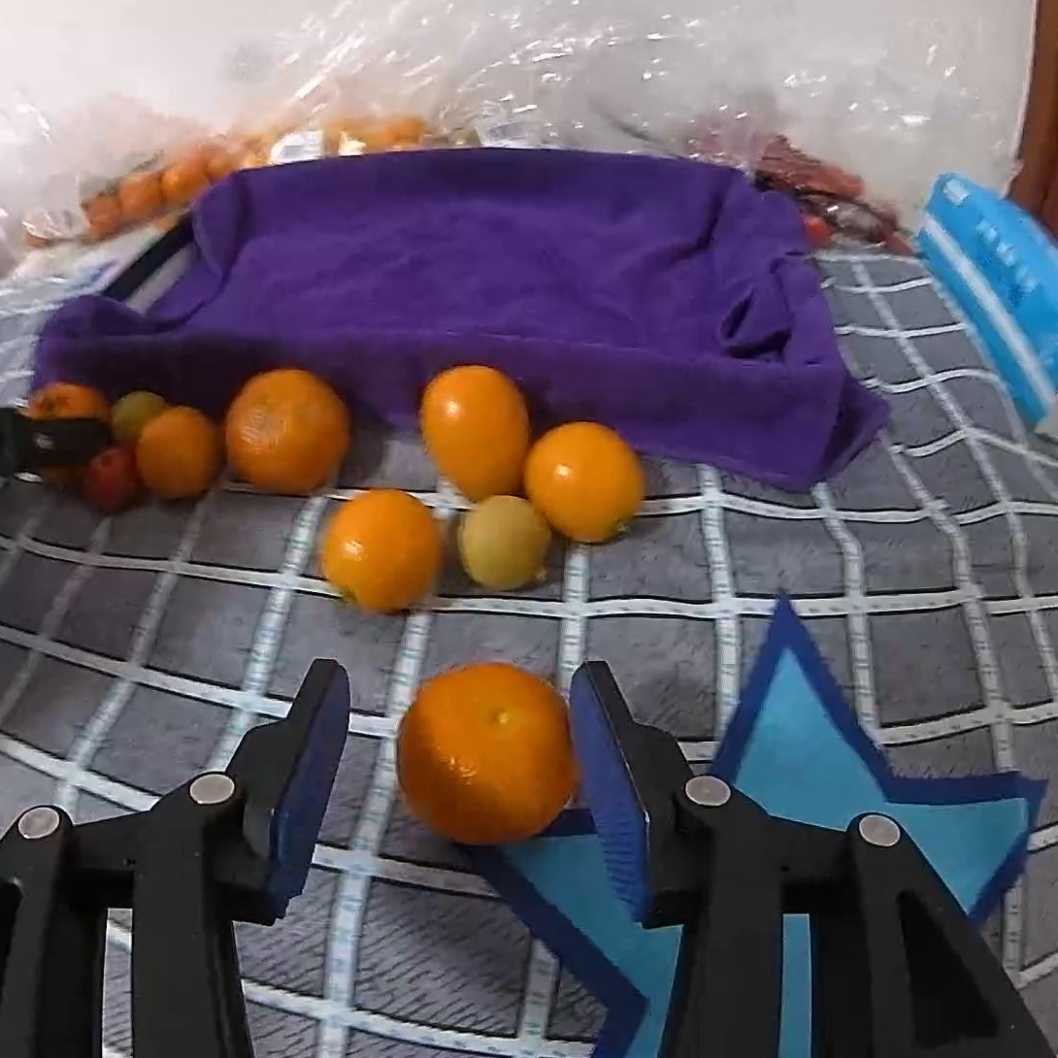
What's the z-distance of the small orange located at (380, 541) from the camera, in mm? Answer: It's roughly 152 millimeters from the lens.
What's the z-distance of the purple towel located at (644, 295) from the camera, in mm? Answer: It's roughly 243 millimeters from the lens.
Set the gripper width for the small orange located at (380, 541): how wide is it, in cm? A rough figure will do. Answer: Best guess: 3 centimeters.
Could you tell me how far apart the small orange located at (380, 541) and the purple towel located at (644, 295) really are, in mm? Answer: Roughly 173 millimeters.
